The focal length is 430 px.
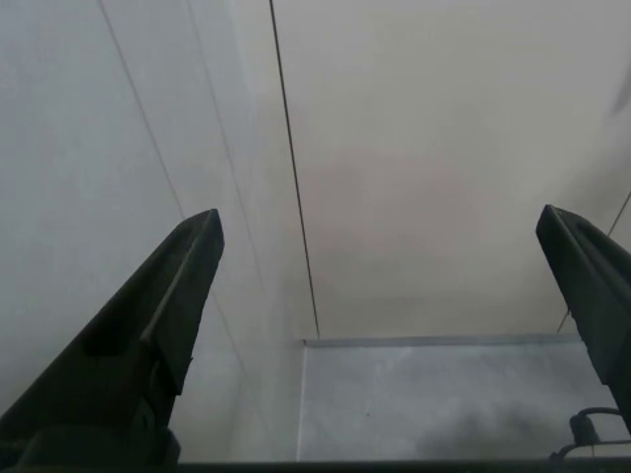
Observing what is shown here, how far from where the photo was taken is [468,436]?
64.1cm

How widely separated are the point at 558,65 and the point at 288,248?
354 millimetres

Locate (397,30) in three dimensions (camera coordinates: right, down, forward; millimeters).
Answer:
(70, -175, 359)

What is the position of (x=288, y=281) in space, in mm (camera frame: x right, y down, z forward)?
(-36, 62, 586)

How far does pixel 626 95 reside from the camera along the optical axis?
15.34 inches

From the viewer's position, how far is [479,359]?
2.397ft

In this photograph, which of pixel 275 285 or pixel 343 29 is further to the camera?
pixel 275 285

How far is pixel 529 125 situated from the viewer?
1.362ft

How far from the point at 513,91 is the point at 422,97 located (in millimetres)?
87

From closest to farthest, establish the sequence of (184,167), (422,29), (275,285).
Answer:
(184,167)
(422,29)
(275,285)

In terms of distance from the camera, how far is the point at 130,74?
0.636 feet

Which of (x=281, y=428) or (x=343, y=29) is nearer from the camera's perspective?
(x=343, y=29)

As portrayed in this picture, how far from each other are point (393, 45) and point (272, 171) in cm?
17.8

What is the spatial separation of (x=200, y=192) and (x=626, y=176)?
46.2 cm

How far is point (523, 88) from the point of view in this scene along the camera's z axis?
1.279ft

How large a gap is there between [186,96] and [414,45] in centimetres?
21.5

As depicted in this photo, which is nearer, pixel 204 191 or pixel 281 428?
pixel 204 191

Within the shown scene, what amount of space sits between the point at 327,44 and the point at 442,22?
9.9 centimetres

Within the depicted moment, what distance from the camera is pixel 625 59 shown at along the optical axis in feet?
1.203

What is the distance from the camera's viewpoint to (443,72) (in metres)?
0.383

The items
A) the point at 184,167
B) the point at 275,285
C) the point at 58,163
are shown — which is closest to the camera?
the point at 58,163

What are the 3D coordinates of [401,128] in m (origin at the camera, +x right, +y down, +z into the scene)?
(0.087, -0.109, 0.425)

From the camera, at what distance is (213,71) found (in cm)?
30.2
